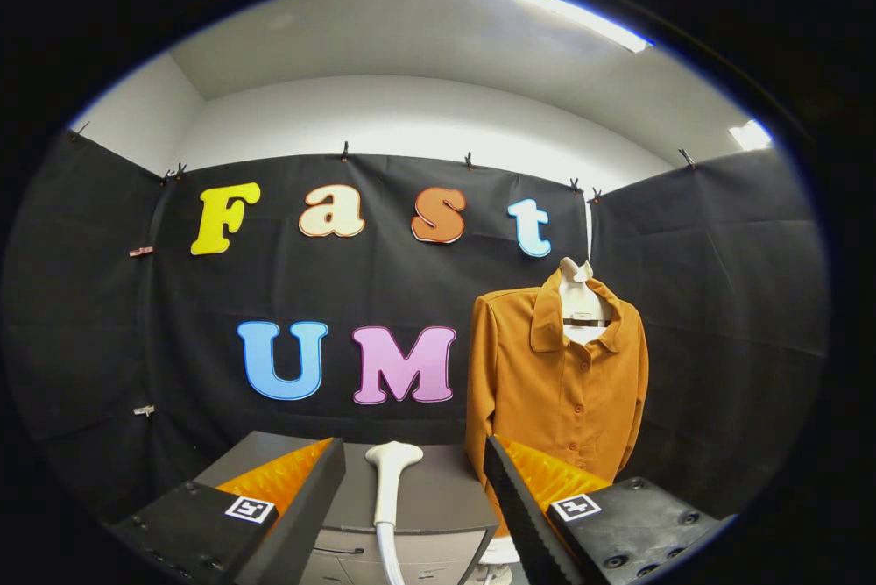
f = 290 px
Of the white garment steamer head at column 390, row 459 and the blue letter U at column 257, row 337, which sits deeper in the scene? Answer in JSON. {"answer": "blue letter U"}
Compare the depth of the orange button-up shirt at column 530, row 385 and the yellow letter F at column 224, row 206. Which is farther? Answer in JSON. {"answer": "yellow letter F"}
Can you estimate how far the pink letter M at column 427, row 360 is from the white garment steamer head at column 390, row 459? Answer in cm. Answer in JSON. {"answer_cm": 53.0}
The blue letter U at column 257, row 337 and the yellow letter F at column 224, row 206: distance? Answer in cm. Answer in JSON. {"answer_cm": 57.4}
